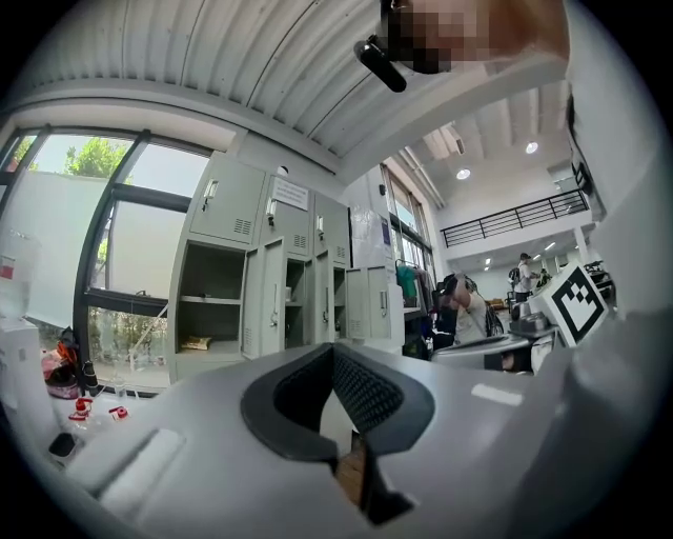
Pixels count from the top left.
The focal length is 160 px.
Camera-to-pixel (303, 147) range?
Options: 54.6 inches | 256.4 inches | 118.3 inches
54.6 inches

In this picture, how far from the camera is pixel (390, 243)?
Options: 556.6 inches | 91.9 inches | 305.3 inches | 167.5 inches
91.9 inches

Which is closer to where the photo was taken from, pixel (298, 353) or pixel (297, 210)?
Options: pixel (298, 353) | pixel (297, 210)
pixel (298, 353)

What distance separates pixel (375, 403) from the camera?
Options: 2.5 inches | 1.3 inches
2.5 inches

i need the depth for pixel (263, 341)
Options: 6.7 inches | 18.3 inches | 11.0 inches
18.3 inches

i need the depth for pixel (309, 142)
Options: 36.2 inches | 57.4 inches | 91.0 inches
57.4 inches

